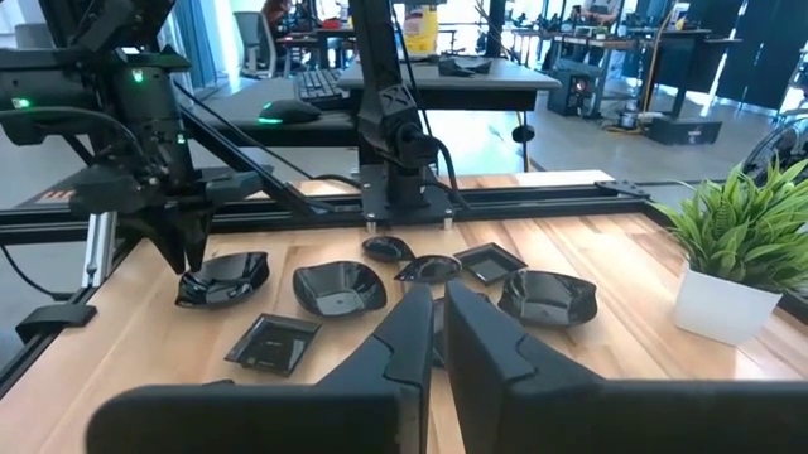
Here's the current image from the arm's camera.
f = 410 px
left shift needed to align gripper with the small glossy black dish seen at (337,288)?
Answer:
Yes
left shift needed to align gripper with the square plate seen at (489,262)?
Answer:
No
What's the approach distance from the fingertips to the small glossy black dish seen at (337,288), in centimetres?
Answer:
27.9 centimetres more.
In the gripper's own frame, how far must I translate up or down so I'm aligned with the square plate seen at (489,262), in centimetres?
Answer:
The gripper's vertical error to the square plate seen at (489,262), expressed in its own frame, is 15.0 centimetres down.
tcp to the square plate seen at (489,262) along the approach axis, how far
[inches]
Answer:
I'd say 13.4 inches.
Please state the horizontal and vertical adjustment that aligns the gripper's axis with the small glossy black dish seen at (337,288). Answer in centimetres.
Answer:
Move the gripper 7.6 centimetres left and 15.0 centimetres down.
